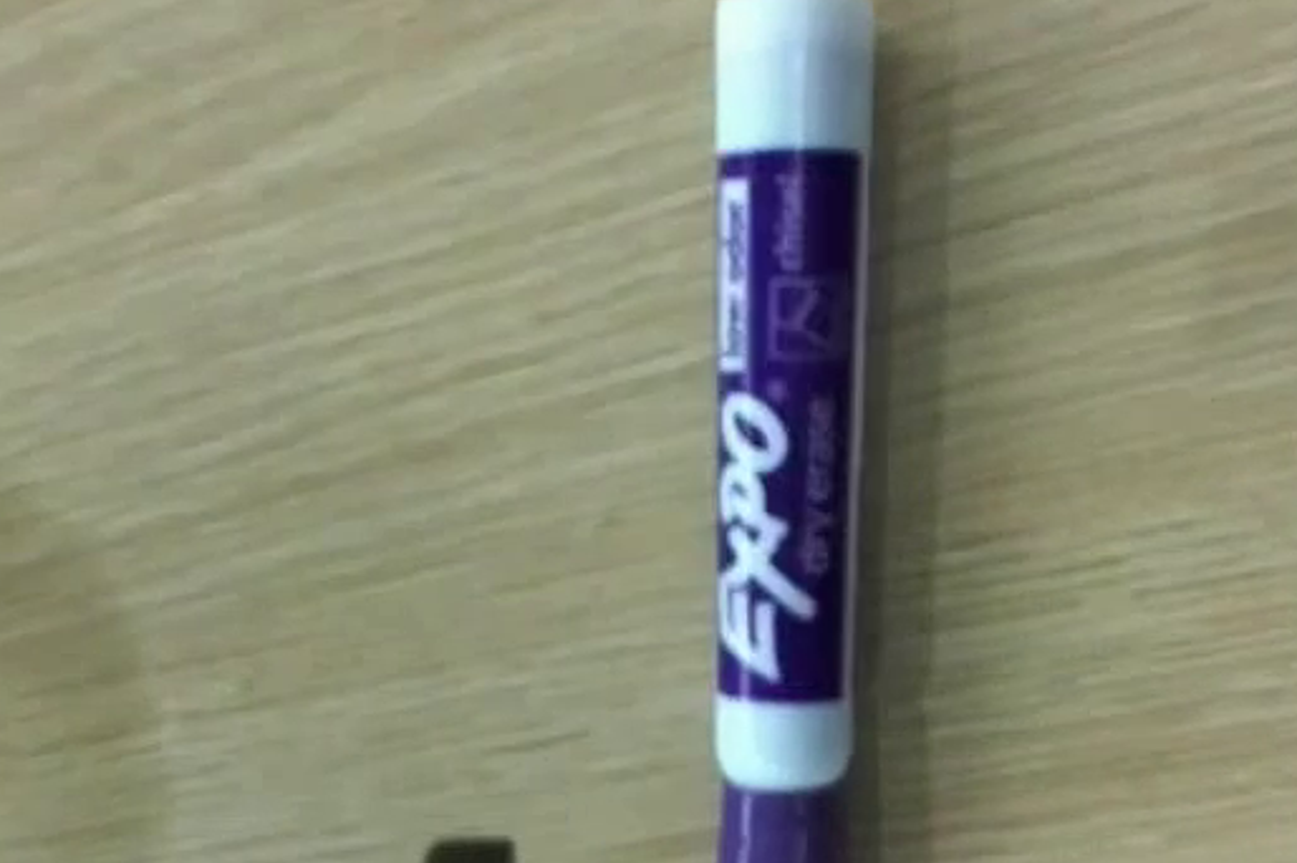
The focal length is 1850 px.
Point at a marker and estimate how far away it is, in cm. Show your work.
Position in the image: (786, 29)
Edge pixels: (717, 494), (854, 494)
Size in pixels = 854 - 717 = 137 px
Physical size ≈ 1.6 cm
Distance from the camera = focal length × physical size / size in pixels = 1850 × 1.6 / 137 = 21.6 cm
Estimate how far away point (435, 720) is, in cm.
24.9
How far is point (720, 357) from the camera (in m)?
0.217
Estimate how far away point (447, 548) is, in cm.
24.5
